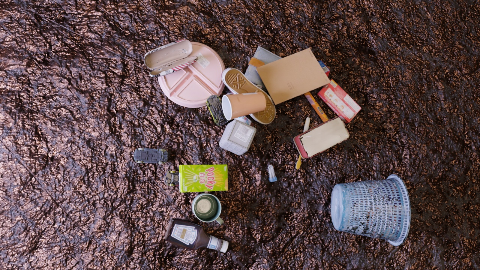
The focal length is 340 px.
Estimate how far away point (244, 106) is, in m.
1.024
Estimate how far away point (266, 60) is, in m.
1.171
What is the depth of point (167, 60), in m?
1.047
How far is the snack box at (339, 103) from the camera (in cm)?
123.1
